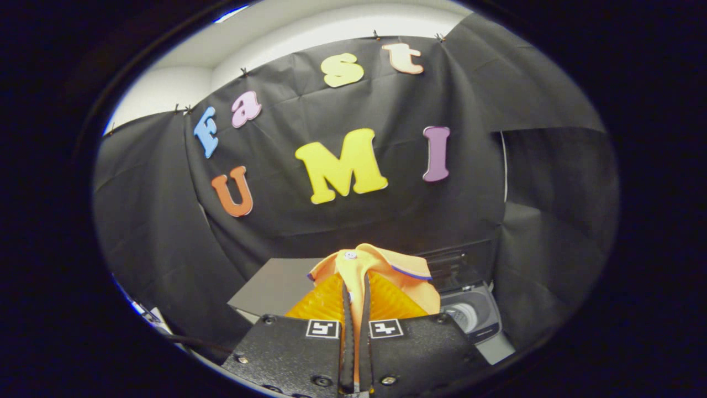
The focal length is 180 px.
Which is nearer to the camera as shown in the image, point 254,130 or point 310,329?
point 310,329

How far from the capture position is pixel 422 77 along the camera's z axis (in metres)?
0.60

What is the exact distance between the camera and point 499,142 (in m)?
0.62

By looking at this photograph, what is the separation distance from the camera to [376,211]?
0.83 m

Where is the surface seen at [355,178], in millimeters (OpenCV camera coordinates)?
(-14, -115, 778)

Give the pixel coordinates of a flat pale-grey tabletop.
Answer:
(273, 287)

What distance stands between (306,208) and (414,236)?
22.30 inches

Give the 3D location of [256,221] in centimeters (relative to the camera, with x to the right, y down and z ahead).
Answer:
(-58.5, 13.7, 88.9)

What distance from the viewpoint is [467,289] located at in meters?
0.44

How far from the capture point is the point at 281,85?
65.9cm

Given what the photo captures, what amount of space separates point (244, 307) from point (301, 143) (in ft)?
2.50

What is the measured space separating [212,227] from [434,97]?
5.199ft

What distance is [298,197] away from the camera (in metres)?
0.82

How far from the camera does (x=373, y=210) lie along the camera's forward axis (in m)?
0.83

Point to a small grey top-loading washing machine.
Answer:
(476, 316)

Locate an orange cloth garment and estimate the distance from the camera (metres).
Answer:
[386, 271], 0.142 metres

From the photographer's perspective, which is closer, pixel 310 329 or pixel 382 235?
pixel 310 329

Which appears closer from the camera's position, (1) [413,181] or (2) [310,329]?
(2) [310,329]

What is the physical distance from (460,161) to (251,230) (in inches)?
47.52

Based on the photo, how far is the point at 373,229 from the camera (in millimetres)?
856
